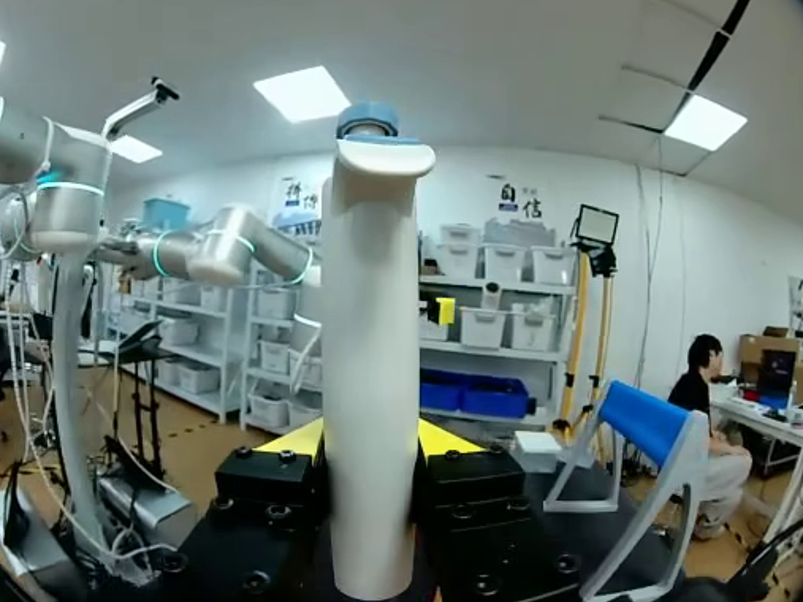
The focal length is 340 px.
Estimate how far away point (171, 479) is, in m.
1.48
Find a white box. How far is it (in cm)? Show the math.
Location: (480, 325)
Opposite edges: (462, 326), (502, 330)
Size in the image = sqrt((502 - 462)^2 + (330 - 326)^2) = 40 px
Physical size: about 24.4 cm
Distance = focal length * physical size / size in the image = 340 * 24.4 / 40 = 207.4 cm
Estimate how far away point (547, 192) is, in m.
2.40
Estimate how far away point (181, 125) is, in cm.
254.9
